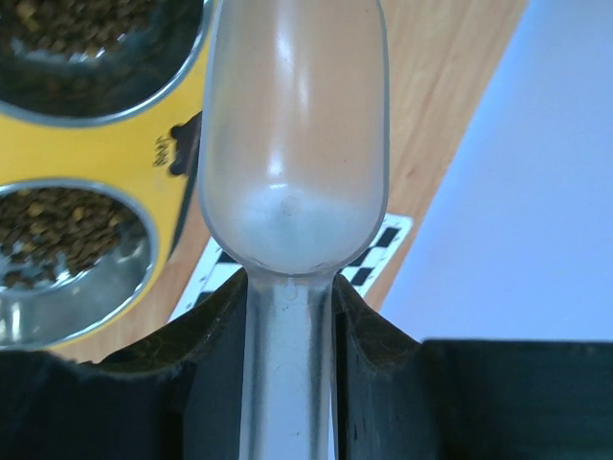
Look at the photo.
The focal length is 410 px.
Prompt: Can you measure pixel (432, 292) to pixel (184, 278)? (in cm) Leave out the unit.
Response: 43.8

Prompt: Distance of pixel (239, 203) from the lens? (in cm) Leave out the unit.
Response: 14.0

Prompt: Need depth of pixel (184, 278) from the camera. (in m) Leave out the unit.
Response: 0.403

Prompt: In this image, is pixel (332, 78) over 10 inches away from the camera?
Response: nope

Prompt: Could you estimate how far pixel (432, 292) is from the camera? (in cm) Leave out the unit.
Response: 68.5

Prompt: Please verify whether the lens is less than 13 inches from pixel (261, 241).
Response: yep

